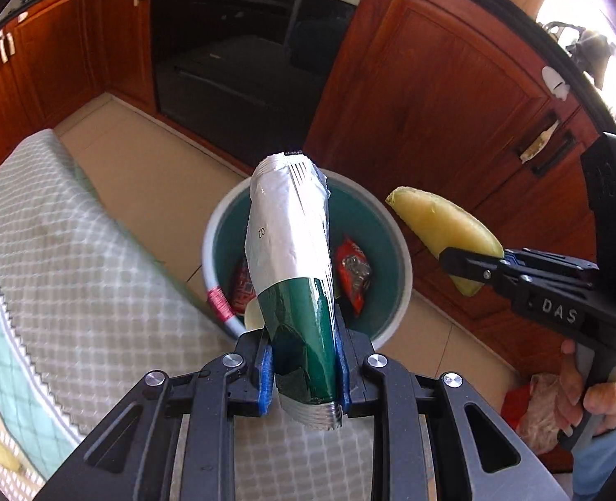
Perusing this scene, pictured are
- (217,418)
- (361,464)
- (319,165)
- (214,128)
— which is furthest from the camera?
(214,128)

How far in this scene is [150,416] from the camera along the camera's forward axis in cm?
4.7

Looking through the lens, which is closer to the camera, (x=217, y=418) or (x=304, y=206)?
(x=217, y=418)

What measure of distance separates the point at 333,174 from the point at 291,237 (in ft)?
0.779

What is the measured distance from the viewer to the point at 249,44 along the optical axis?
390 millimetres

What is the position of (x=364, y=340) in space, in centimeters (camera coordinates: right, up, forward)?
(2.2, -3.4, 9.0)

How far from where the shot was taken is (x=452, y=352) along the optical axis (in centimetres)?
72.9

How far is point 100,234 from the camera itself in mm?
152

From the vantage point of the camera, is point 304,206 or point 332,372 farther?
point 304,206

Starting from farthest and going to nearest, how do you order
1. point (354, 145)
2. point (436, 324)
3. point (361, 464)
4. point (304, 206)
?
point (436, 324) > point (354, 145) > point (361, 464) > point (304, 206)

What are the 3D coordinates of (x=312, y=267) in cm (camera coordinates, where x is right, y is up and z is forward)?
(0.2, -0.6, 9.6)

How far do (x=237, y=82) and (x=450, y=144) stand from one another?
479 millimetres

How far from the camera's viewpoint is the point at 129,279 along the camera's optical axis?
0.477 ft

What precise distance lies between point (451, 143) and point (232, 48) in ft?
1.613

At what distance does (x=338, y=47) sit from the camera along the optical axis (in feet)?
1.071

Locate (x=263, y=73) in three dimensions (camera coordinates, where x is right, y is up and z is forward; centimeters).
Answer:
(-9.1, 37.6, 43.7)

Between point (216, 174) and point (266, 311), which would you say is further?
point (216, 174)

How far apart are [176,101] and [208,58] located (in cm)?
26.2

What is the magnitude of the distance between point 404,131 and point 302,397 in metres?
0.449

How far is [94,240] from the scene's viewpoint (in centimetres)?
14.5

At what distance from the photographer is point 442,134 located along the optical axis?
35.8 centimetres

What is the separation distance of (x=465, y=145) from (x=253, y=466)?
49.7 centimetres

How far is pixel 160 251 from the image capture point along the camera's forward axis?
0.640m
